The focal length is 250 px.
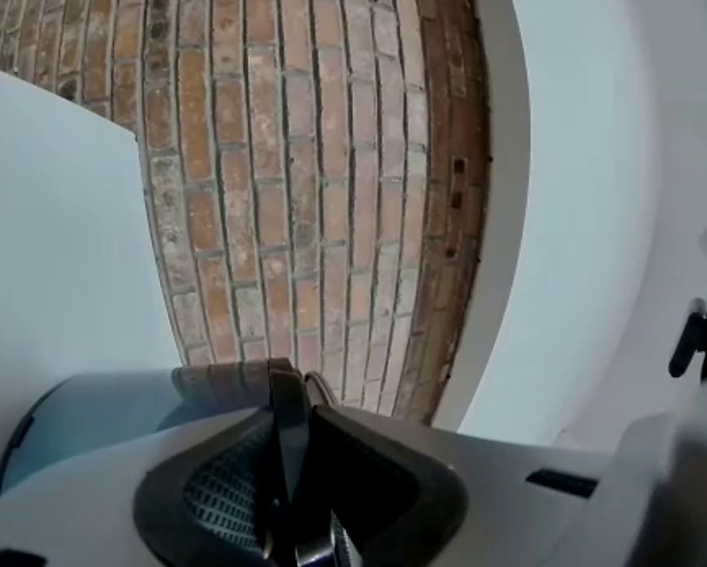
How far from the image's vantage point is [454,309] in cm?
64.6

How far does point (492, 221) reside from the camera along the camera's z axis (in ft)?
1.727

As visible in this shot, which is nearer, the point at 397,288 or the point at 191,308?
the point at 191,308

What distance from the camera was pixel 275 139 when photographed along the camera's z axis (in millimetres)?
354

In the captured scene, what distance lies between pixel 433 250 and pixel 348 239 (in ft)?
0.681

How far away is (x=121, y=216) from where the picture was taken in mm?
228

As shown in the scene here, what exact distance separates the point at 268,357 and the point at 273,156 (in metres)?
0.389

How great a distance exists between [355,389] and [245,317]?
13.65 inches

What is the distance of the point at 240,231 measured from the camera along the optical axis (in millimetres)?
379

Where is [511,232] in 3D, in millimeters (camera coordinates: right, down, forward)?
(325, -100, 481)

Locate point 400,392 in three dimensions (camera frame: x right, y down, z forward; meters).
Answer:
(0.143, 0.310, 0.688)

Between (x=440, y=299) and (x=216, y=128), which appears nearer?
(x=216, y=128)

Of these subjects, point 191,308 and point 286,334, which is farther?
point 286,334

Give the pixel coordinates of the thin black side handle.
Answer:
(288, 432)

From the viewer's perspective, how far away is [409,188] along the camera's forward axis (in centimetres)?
48.2

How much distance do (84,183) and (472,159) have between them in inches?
26.83

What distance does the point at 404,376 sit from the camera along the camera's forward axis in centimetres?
66.5

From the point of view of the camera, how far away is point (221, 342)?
42.9 cm
